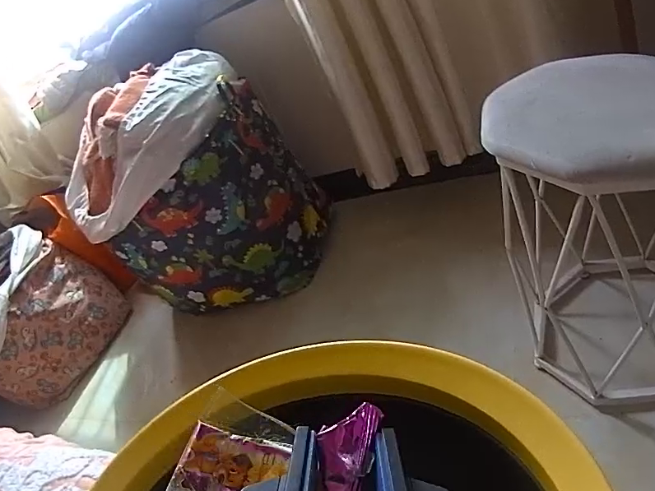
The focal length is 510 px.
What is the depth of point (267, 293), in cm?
122.0
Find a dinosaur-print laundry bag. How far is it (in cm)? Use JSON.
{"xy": [235, 227], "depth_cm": 109.1}
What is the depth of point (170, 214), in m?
1.027
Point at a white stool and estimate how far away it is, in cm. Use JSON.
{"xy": [596, 127], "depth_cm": 47.9}
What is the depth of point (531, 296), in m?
0.855
